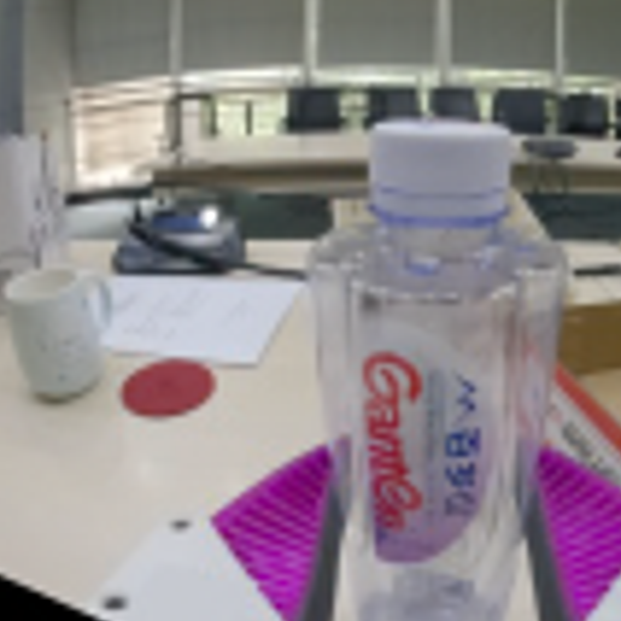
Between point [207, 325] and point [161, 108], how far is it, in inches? roughly 197.0 inches
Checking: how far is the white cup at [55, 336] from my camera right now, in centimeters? The white cup at [55, 336] sits about 40.1 centimeters away.
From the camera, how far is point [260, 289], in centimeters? That's 64.5 centimeters.
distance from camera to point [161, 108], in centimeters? The camera is 488.0 centimeters from point [161, 108].
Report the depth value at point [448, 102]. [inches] I'd say 184.5 inches.
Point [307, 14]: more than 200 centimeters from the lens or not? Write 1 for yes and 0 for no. 1
